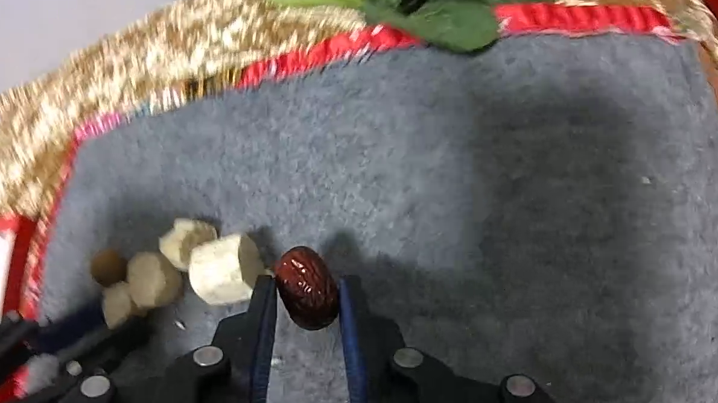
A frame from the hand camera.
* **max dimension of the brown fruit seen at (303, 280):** 0.026 meters
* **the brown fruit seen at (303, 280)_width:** 0.017 meters
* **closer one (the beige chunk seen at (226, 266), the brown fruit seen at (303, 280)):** the brown fruit
